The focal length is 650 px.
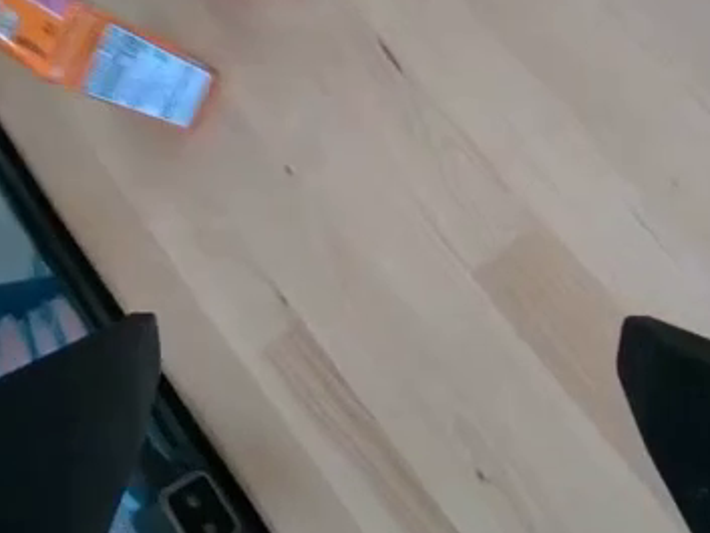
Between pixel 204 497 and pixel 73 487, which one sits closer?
pixel 73 487

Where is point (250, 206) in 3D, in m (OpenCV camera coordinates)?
(-0.064, -0.037, 0.393)

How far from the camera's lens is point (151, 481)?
0.363 meters

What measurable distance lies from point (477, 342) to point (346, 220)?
3.92 inches

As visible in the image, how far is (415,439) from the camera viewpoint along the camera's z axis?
0.366 m

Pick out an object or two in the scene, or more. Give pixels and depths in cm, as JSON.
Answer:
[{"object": "orange packet", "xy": [97, 41], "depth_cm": 29.4}]

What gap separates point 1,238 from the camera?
4.799 ft

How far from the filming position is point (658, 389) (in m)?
0.098

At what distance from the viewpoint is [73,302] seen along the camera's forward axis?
429mm

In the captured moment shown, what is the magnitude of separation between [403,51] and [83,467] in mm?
323

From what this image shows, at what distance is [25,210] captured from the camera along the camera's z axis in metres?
0.439

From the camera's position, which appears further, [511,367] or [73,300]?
[73,300]

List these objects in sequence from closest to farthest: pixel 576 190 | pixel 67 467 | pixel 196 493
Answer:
pixel 67 467 < pixel 576 190 < pixel 196 493

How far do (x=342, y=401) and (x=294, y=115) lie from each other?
16.9cm

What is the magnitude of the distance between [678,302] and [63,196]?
37.9 centimetres

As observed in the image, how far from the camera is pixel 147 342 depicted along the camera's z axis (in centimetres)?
10.3

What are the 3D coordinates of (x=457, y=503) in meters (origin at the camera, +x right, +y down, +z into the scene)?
(0.055, 0.127, 0.360)

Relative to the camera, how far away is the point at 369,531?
375 millimetres
